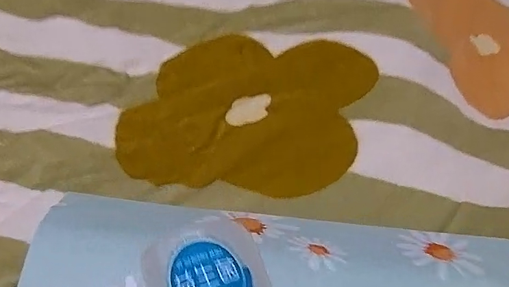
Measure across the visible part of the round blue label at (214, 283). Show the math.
Real size ≈ 3.7 cm
Opposite edges: (168, 283), (252, 283)
Size in pixels = 252 - 168 = 84 px
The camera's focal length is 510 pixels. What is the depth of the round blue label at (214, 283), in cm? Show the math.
Distance from the camera = focal length × real size / size in pixels = 510 × 3.7 / 84 = 22.5 cm
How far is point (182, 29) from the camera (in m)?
0.648
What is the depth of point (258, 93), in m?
0.585
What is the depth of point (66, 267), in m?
0.279
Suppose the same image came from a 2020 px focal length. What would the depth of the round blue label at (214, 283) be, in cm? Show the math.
Distance from the camera = focal length × real size / size in pixels = 2020 × 3.7 / 84 = 89.0 cm
